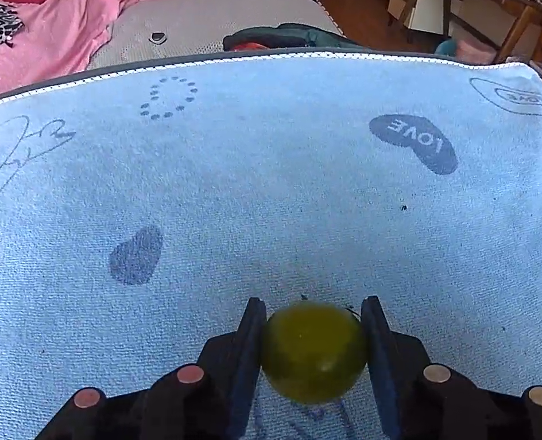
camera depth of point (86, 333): 152 millimeters
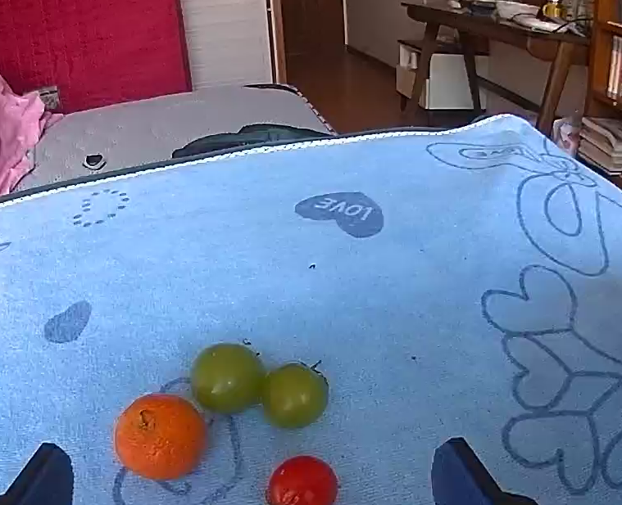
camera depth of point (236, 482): 198 millimeters
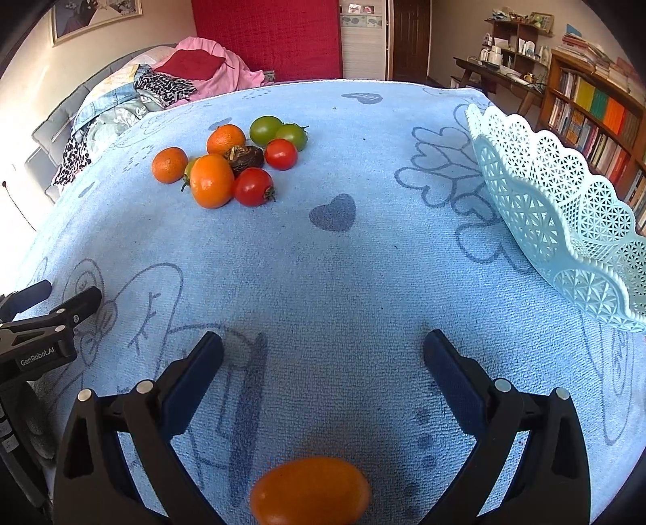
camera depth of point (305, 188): 182 millimeters
